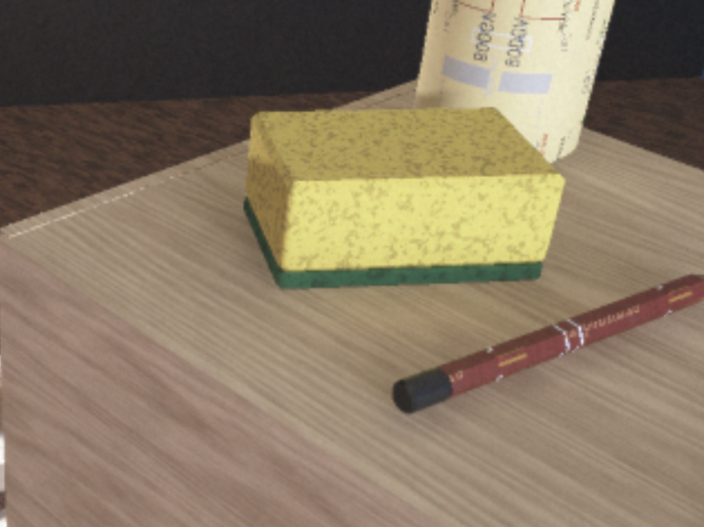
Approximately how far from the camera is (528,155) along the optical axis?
395mm

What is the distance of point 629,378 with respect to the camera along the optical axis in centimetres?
35.8

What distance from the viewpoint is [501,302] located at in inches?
15.21

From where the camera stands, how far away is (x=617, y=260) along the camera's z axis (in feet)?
1.379

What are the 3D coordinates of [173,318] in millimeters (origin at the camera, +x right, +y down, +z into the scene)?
(-53, 16, 354)

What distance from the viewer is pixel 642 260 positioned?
0.422m

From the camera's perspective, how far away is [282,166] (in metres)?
0.370

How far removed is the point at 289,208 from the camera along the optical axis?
362 millimetres

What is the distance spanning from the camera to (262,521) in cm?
33.6

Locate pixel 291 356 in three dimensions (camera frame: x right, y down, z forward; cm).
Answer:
(-1.7, 2.7, 34.4)

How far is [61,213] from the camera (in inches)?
15.82
